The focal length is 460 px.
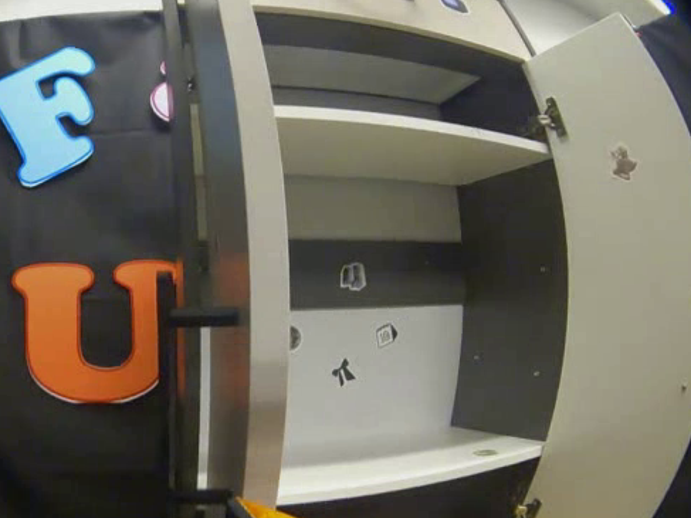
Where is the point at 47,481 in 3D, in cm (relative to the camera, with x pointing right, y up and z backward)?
(-52.7, -49.5, -61.8)

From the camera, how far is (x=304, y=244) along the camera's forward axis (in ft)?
2.356

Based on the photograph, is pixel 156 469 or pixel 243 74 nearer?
pixel 243 74

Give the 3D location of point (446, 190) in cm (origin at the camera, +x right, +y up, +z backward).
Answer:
(19.9, 14.1, -82.8)

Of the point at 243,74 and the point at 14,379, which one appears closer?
the point at 243,74

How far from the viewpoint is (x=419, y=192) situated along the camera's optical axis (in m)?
0.806

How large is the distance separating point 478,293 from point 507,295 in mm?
81

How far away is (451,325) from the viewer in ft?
2.700

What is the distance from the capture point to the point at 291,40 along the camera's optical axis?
1.733ft

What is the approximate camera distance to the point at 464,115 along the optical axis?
0.746 m

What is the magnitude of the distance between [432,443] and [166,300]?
2.085 feet

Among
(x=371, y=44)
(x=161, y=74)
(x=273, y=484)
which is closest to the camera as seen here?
(x=273, y=484)

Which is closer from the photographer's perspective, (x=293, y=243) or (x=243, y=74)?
(x=243, y=74)

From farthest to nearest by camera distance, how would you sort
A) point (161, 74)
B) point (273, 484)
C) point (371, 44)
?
point (161, 74) → point (371, 44) → point (273, 484)

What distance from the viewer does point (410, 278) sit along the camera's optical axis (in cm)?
79.1

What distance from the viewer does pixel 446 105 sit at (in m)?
0.792

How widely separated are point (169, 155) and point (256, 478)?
2.579 ft

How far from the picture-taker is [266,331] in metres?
0.158

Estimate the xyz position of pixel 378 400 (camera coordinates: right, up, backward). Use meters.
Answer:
(0.072, -0.270, -0.763)

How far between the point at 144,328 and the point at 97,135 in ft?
1.443

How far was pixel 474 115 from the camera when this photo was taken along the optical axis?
0.721 meters

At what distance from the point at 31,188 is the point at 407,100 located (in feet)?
2.407

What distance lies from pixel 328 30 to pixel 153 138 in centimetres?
46.7
